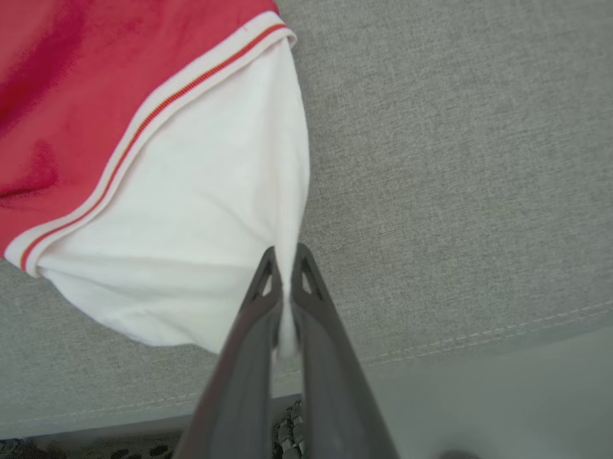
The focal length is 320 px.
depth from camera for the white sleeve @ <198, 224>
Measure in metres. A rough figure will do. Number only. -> 0.13
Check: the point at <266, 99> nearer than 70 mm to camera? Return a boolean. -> False
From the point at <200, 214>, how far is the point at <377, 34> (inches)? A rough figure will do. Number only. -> 4
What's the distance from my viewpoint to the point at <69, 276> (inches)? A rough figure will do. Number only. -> 5
